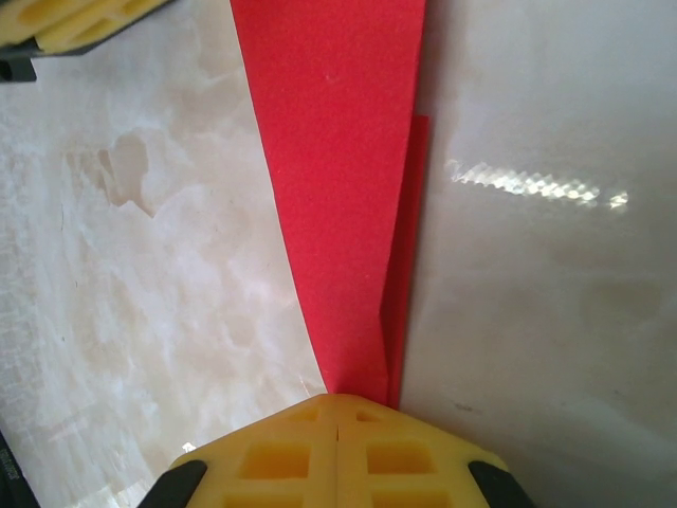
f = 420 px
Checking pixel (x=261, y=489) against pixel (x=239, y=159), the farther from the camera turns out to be pixel (x=239, y=159).
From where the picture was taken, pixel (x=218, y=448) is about 67 mm away.
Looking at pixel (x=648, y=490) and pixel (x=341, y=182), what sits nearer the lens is pixel (x=648, y=490).
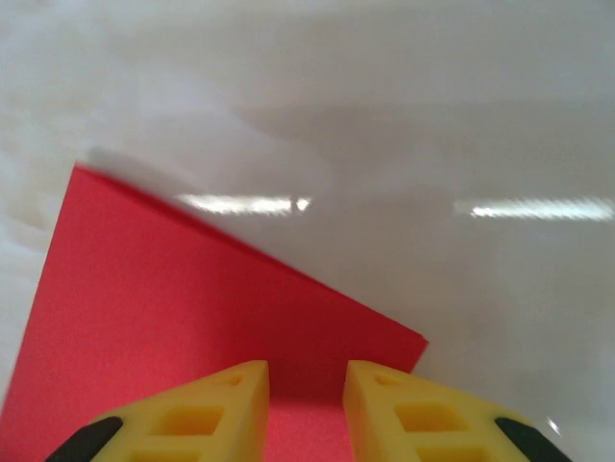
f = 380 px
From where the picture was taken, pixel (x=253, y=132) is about 87 mm away.
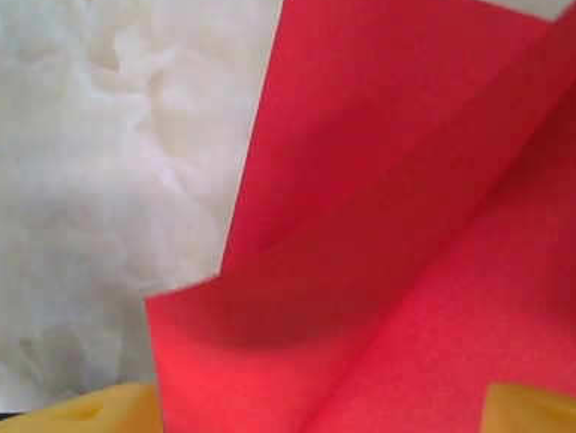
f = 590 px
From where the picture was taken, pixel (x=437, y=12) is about 109 mm away.
